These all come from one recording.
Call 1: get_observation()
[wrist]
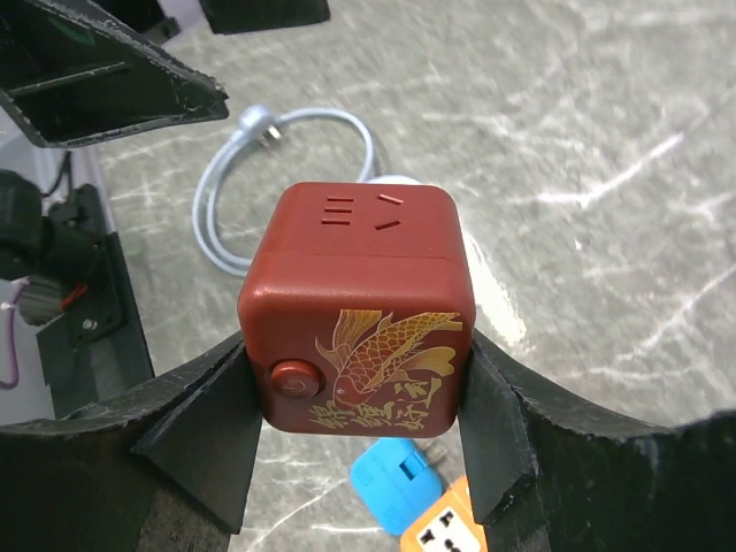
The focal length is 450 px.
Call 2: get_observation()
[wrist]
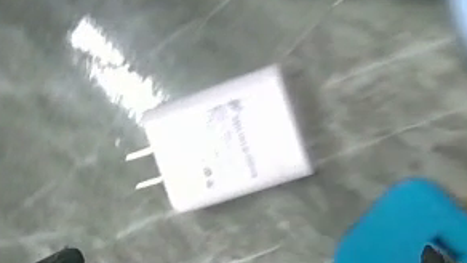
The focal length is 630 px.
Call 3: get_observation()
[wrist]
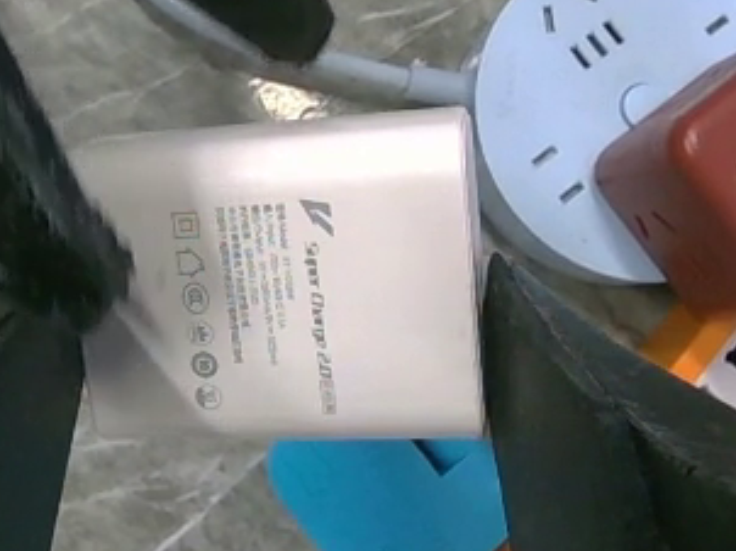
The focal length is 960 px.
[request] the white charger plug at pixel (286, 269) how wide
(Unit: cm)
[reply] 4.9 centimetres
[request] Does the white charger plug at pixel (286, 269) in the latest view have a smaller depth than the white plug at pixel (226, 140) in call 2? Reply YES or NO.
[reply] YES
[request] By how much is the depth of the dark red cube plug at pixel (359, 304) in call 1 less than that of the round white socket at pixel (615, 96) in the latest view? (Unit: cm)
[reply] 17.4 centimetres
